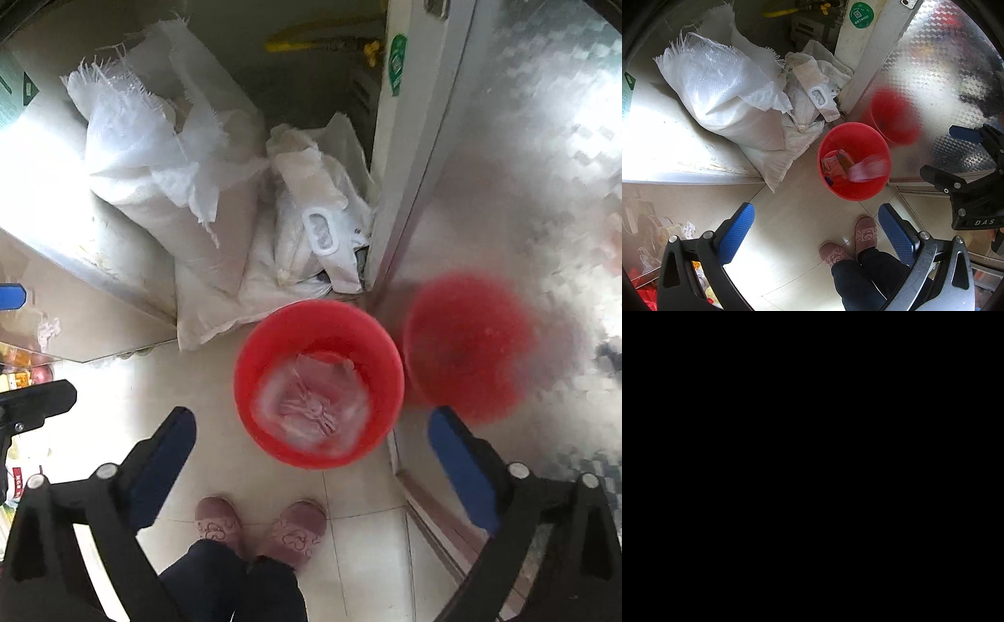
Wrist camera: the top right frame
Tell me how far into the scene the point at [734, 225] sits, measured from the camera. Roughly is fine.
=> 7 cm
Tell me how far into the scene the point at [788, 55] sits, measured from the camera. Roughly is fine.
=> 26 cm
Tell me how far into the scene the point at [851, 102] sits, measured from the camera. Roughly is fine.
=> 38 cm
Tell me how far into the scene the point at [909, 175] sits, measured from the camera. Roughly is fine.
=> 42 cm
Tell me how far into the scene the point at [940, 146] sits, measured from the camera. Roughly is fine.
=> 23 cm
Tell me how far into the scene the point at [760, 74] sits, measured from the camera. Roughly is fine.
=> 18 cm
